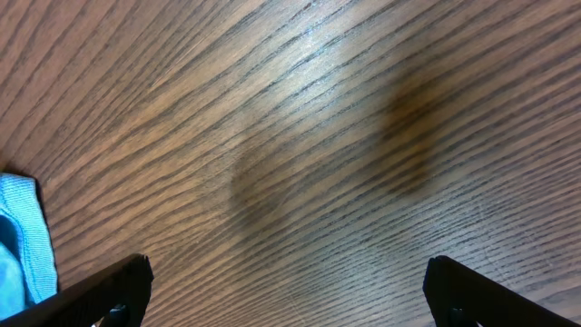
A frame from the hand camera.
end effector lateral offset to the cloth at pixel (27, 258)	Left 16.8 cm
depth at the cloth at pixel (27, 258)	18.8 cm
